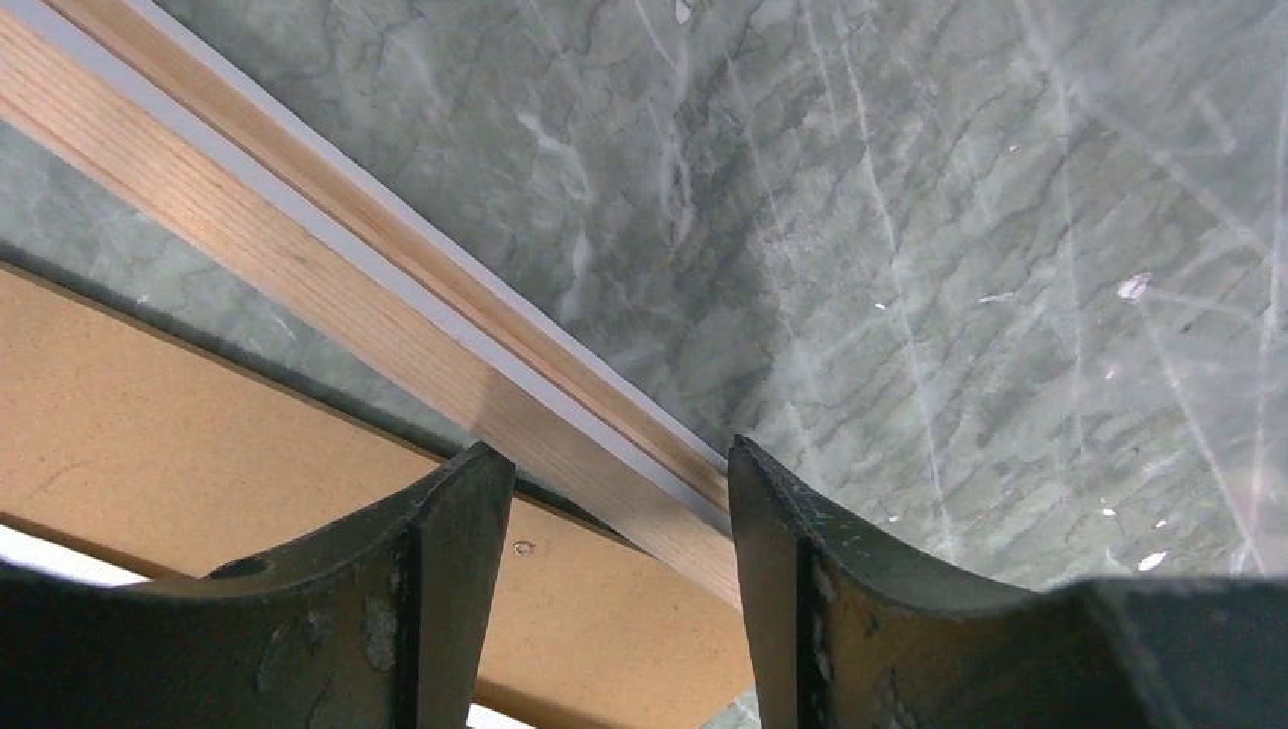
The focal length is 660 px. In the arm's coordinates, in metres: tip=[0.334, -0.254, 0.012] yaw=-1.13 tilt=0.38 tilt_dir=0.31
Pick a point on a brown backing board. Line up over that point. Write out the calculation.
Brown backing board: at (172, 462)
Going straight down, the gripper lands at: (615, 445)
Gap right in the image ~ -0.101 m
Gap up in the image ~ -0.003 m
Image right, in the arm's axes = (cos(yaw), sin(yaw)) = (cos(-1.13), sin(-1.13)) = (0.427, -0.904)
Image up, in the arm's axes = (-sin(yaw), cos(yaw)) = (0.904, 0.427)
Move = gap right * image right + gap up * image up = -0.101 * (0.427, -0.904) + (-0.003) * (0.904, 0.427) = (-0.046, 0.090) m
Target = tip + move = (0.334, -0.254) + (-0.046, 0.090) = (0.288, -0.164) m
Length of the move = sqrt((-0.046)**2 + 0.090**2) = 0.101 m
Already lined up (within 0.02 m)? 0.101 >= 0.02, so no
